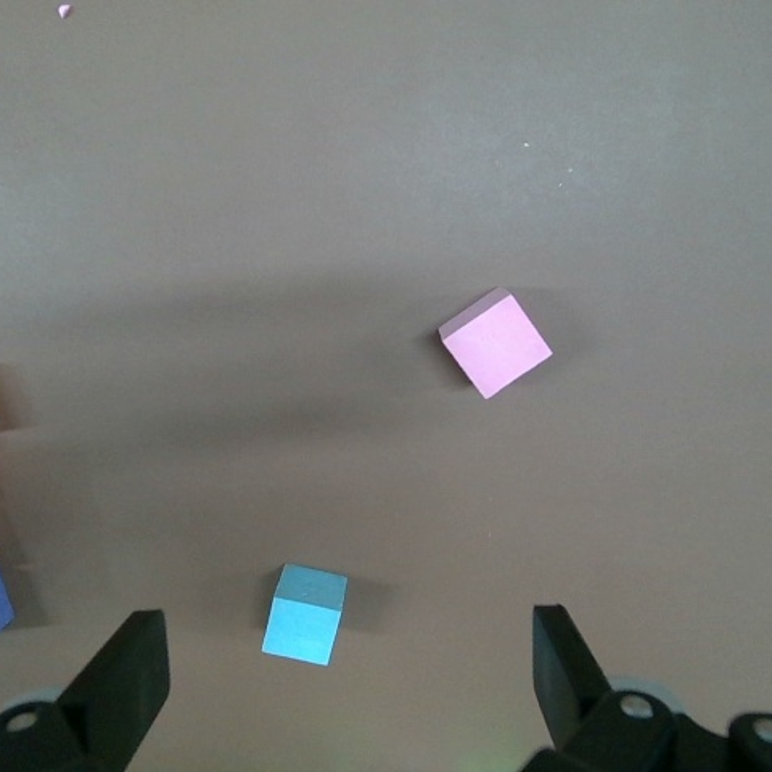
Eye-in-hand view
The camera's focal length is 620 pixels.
1. Whether the light-blue cube is to the gripper's right. Return JSON.
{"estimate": false}
2. Which direction and how far sideways to align the fingertips with the loose pink block, in centimetres? No need to be exact. Return JSON. Positive means left.
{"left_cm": -9}
3. Would the loose pink block remain out ahead of the end effector after it moves 20 centimeters forward? Return JSON.
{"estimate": true}
4. Is it an upward or downward move in the gripper's image to point at the loose pink block? Return JSON.
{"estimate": "up"}
5. Teleop check — nudging the hand 30 centimeters forward, would it still be short of the light-blue cube? Return JSON.
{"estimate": true}
